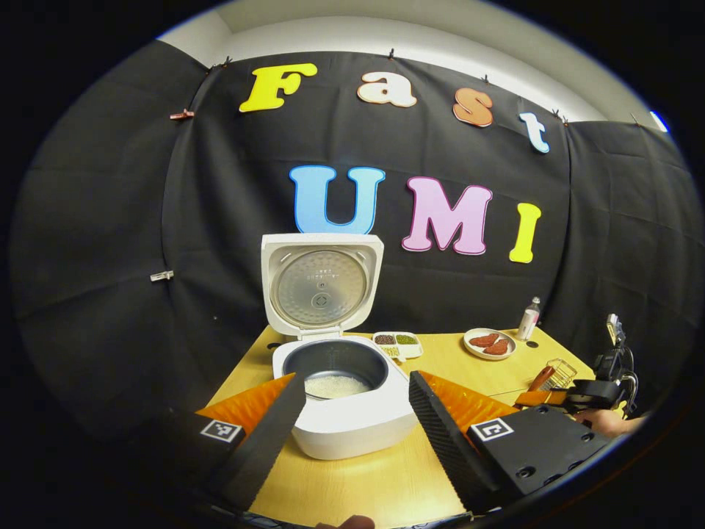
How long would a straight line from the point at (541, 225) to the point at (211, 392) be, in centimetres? Taking depth into account, the point at (541, 225) and the point at (211, 392) are 181.4 cm apart.
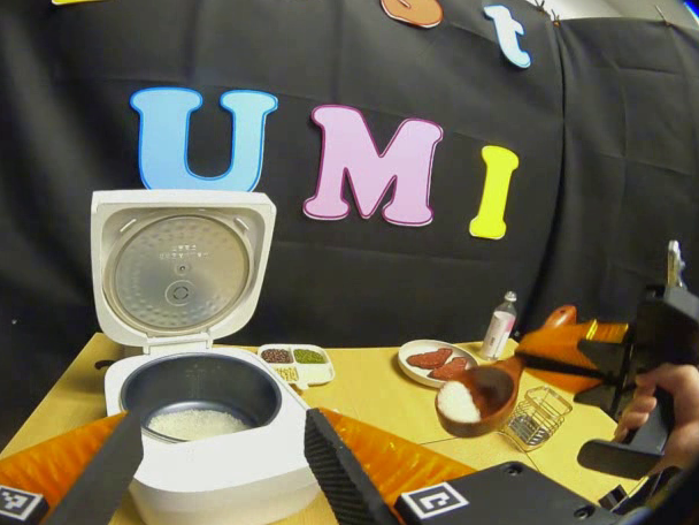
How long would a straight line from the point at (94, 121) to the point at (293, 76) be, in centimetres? Taking depth into account, the point at (94, 121) and the point at (293, 76) are 47.6 cm apart.
